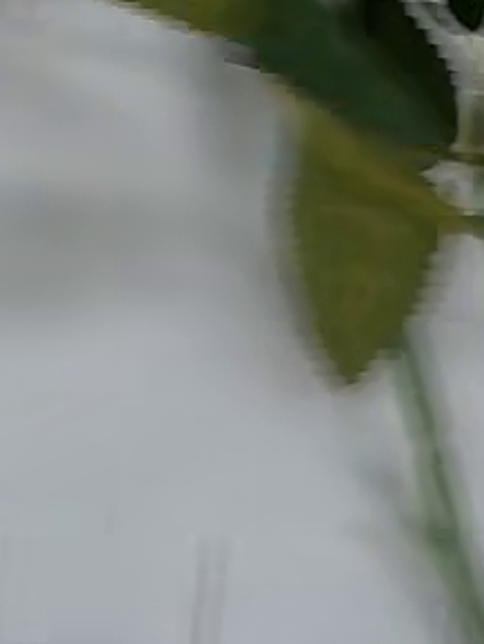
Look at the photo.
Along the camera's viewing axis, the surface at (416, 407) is 7.9 inches out.
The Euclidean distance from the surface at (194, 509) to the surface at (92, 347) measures 1.6 inches.
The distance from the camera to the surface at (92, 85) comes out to 7.0 inches.
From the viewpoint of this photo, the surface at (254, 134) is 7.4 inches away.
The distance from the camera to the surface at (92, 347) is 7.1 inches.
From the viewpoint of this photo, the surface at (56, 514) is 7.2 inches away.
